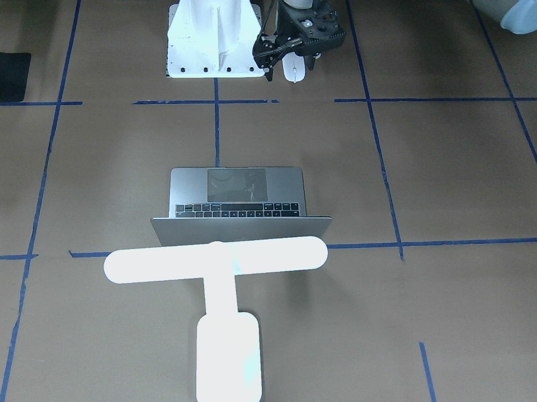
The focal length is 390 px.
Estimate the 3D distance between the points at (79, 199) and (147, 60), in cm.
43.5
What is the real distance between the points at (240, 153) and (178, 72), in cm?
28.7
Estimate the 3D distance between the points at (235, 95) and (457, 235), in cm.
63.4
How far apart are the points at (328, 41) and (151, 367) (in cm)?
66.2
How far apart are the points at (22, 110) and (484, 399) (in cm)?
120.0
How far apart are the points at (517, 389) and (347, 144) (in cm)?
61.7
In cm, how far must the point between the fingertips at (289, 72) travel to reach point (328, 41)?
17.2
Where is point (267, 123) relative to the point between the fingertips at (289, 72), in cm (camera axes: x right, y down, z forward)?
-3.3, 6.2, 19.5
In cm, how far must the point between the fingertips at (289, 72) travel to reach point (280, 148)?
21.3
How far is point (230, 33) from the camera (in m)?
0.994
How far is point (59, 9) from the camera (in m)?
1.106
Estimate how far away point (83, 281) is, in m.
0.796
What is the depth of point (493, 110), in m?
1.023
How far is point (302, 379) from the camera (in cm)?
73.6
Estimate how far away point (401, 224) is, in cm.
87.9
